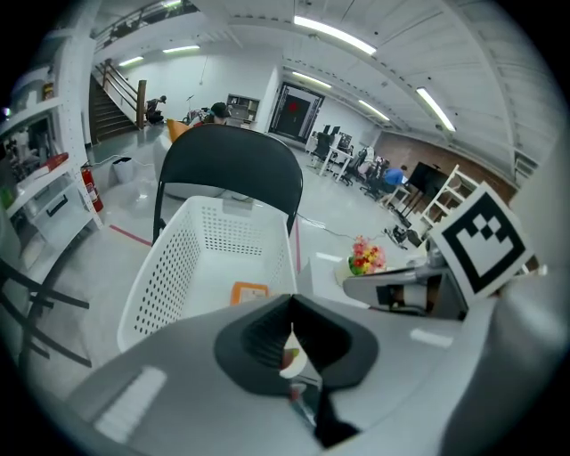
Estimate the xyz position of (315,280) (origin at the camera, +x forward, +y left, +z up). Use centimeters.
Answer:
(46.3, -9.5, -19.4)

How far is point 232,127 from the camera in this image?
313 mm

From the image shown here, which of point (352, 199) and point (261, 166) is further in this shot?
point (352, 199)

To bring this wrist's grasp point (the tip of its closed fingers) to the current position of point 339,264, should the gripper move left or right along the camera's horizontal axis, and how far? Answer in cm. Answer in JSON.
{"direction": "right", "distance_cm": 20.3}

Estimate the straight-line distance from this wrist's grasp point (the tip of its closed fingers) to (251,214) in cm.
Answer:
28.7

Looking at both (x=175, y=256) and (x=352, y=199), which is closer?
(x=175, y=256)

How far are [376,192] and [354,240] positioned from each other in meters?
2.91

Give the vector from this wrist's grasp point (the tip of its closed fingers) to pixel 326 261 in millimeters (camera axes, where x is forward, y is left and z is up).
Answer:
(441, -149, -91)

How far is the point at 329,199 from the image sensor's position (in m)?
2.21

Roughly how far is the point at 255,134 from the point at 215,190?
1.09m

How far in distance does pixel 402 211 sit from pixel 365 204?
1676mm

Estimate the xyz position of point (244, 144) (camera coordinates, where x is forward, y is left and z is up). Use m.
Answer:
(0.329, 0.125, 0.231)

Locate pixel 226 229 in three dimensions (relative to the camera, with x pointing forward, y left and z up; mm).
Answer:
(377, 186, -5)

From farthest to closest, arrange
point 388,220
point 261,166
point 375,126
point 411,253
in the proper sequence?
point 375,126, point 388,220, point 411,253, point 261,166

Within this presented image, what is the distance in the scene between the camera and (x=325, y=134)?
9.032ft

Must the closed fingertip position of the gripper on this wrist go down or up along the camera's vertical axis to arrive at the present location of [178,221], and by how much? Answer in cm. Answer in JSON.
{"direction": "up", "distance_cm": 6.7}

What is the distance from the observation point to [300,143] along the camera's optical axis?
5.26 meters

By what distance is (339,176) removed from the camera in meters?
3.14

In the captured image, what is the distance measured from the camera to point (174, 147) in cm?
28.5

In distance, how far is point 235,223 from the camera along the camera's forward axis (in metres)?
0.37

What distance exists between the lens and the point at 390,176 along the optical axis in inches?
120.66

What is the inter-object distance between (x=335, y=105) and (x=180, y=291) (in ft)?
21.24

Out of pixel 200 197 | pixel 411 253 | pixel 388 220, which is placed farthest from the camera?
pixel 388 220

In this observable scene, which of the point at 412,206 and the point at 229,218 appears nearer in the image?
the point at 229,218

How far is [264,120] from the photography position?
3.71 meters

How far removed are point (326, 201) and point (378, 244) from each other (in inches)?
39.91

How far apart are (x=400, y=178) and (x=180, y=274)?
455.9cm
